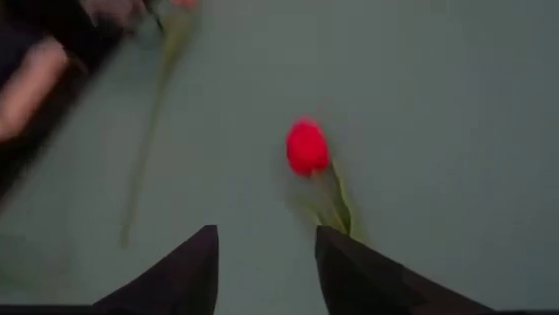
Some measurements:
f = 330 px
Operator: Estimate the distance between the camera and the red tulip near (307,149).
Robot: 25.6 cm
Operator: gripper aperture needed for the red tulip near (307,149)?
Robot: 3.1 cm
